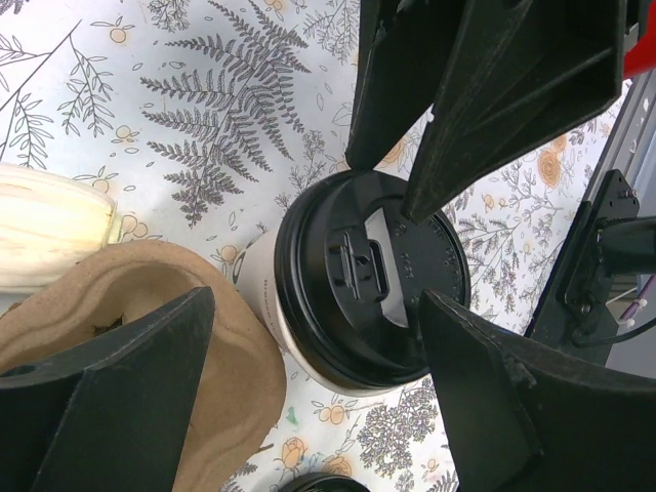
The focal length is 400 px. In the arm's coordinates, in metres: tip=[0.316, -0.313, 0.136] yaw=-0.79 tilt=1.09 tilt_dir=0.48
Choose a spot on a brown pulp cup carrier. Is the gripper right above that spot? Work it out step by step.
Brown pulp cup carrier: pixel (126, 281)
Spot straight below the gripper: (316, 298)
Gap right in the picture ≈ -0.061 m
Gap up in the picture ≈ 0.005 m
Picture right, in the arm's axes = (cos(yaw), sin(yaw)) = (cos(-0.79), sin(-0.79)) = (0.704, -0.710)
Picture up, in the arm's axes = (-sin(yaw), cos(yaw)) = (0.710, 0.704)
Move = gap right × picture right + gap up × picture up = -0.061 × (0.704, -0.710) + 0.005 × (0.710, 0.704) = (-0.039, 0.047) m
Goal = tip + move = (0.316, -0.313) + (-0.039, 0.047) = (0.277, -0.266) m
Length of the move = √((-0.039)² + 0.047²) = 0.061 m
Lined up (within 0.02 m)? 0.061 ≥ 0.02, so no
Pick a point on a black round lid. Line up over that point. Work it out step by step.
Black round lid: pixel (356, 263)
Spot straight below the gripper: (316, 298)
Gap right in the picture ≈ 0.011 m
Gap up in the picture ≈ 0.012 m
Picture right, in the arm's axes = (cos(yaw), sin(yaw)) = (cos(-0.79), sin(-0.79)) = (0.704, -0.710)
Picture up, in the arm's axes = (-sin(yaw), cos(yaw)) = (0.710, 0.704)
Move = gap right × picture right + gap up × picture up = 0.011 × (0.704, -0.710) + 0.012 × (0.710, 0.704) = (0.016, 0.001) m
Goal = tip + move = (0.316, -0.313) + (0.016, 0.001) = (0.332, -0.312) m
Length of the move = √(0.016² + 0.001²) = 0.016 m
Lined up before the move (within 0.02 m)? 0.016 < 0.02, so yes
